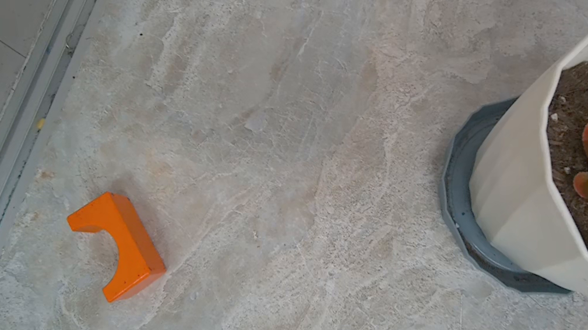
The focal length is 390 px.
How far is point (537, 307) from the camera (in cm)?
28.3
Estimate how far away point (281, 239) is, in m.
0.283
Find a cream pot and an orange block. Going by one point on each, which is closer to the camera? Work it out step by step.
Cream pot: pixel (513, 210), depth ≈ 21.0 cm
Orange block: pixel (117, 246), depth ≈ 24.9 cm
Depths: 21.0 < 24.9
Closer: cream pot
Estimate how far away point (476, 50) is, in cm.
32.8
